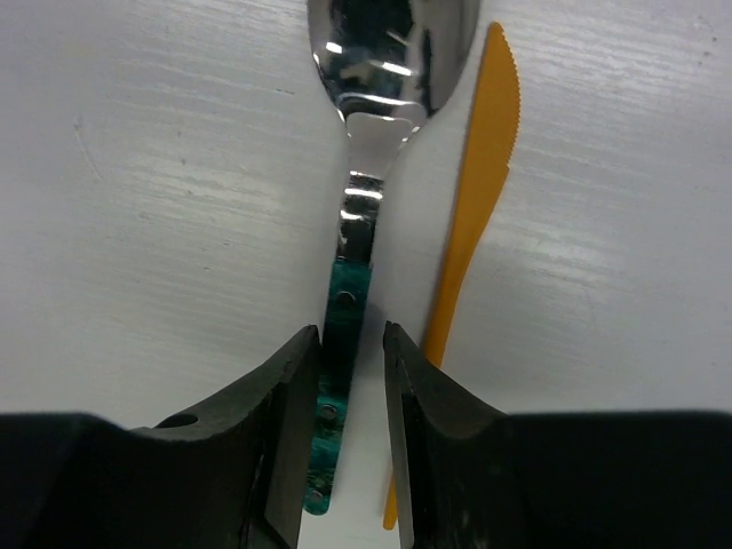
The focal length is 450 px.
[request] How far off is the point at (48, 387) from the point at (159, 48)? Use cm.
[reply] 13.6 cm.
[request] Between the point at (231, 89) and the point at (381, 407), what's closest to the camera?
[reply] The point at (231, 89).
[request] Need the closer of the point at (627, 293) and the point at (701, 79) to the camera.
[reply] The point at (701, 79).
[request] Depth reading at the point at (490, 395)? Use cm.
[reply] 16.7 cm.
[request] I want to know how far the point at (159, 48) is from the camera. Use cm.
[reply] 12.5 cm.
[request] Is the point at (48, 387) less than 7.2 cm away from where the picture was taken? (yes/no)
[reply] No.
